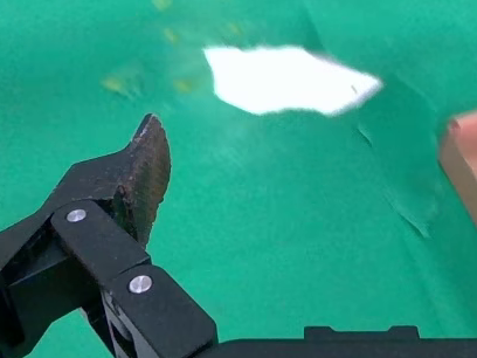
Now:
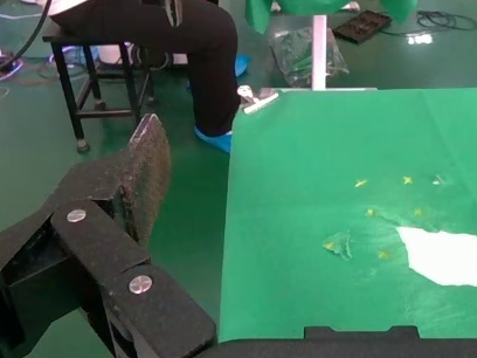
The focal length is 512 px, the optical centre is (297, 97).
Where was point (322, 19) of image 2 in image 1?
out of view
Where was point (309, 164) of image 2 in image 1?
out of view
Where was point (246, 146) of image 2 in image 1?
out of view
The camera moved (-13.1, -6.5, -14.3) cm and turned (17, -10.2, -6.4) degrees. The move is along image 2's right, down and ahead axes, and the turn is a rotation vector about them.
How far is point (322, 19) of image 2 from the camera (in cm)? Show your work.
Same point in image 1: out of view, so can't triangulate
Estimated depth ≈ 186.2 cm
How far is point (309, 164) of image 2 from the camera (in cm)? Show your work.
Same point in image 1: out of view, so can't triangulate
Estimated depth ≈ 74.9 cm
